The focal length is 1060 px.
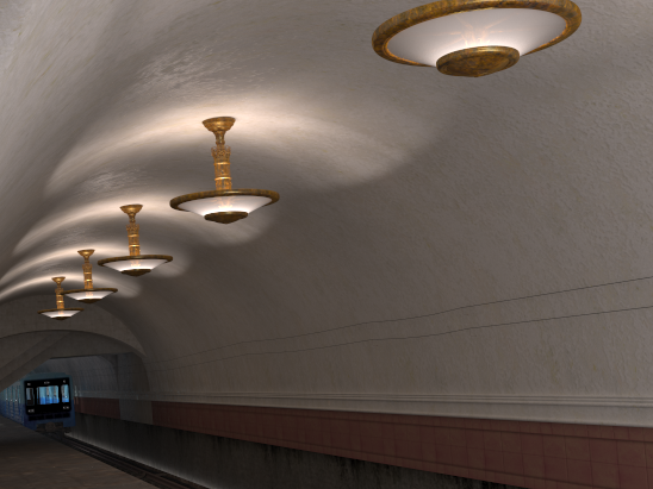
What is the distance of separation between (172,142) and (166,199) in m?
3.50

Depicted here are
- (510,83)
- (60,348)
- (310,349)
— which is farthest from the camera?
(60,348)

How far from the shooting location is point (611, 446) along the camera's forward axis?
9061 mm

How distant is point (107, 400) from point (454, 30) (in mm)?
33764

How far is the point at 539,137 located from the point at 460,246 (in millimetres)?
2505

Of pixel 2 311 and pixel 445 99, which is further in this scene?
pixel 2 311

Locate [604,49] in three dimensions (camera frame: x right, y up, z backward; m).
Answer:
(1.78, 1.24, -6.87)

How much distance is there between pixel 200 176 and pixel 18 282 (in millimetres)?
10609

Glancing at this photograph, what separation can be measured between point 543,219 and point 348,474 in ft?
24.2

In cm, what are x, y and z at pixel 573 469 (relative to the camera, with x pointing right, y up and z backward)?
(228, -208, -963)

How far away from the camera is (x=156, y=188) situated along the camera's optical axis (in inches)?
518

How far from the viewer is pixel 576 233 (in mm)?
8821

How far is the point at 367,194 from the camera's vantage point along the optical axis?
11.2 meters

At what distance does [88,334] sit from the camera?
3042cm

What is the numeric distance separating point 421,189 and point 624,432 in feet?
9.90

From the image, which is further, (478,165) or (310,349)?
(310,349)

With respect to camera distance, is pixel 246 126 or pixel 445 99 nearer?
pixel 445 99

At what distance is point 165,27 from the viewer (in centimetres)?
612

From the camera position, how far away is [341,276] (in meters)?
13.6

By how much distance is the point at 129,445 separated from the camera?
33.8 m

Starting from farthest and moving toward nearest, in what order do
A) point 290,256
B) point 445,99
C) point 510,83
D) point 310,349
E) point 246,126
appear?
point 310,349 > point 290,256 > point 246,126 > point 445,99 > point 510,83

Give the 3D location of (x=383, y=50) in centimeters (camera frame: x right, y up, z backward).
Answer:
(28, 95, -528)

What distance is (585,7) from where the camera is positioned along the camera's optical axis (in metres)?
6.54
